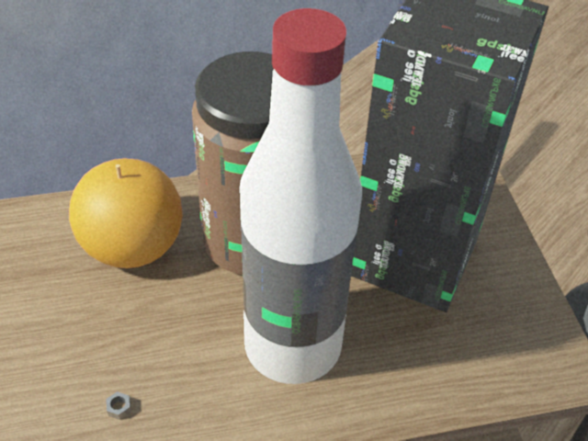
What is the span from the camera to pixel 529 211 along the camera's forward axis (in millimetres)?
1026

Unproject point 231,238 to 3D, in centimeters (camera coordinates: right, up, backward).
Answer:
(-3.9, -1.1, -50.6)

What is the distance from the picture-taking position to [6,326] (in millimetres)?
507

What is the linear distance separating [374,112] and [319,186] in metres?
0.079

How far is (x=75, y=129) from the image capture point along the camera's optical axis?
4.158 ft

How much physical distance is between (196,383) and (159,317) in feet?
0.177

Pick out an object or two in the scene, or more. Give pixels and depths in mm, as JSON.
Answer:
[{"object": "box", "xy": [438, 138], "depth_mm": 424}, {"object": "bottle", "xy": [299, 208], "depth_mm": 375}, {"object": "nut", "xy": [115, 400], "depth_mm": 472}]

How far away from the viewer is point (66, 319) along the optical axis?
0.511 meters

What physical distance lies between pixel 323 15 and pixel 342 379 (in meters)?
0.235

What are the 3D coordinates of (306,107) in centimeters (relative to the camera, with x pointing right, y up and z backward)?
(0.5, 4.7, -34.4)

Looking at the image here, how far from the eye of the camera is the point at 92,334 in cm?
50.4

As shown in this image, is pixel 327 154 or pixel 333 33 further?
pixel 327 154

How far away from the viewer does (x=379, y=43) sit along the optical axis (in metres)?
0.399

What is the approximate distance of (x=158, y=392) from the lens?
1.573 feet

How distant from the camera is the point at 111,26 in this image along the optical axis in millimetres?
1210

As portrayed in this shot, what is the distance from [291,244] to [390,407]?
144mm
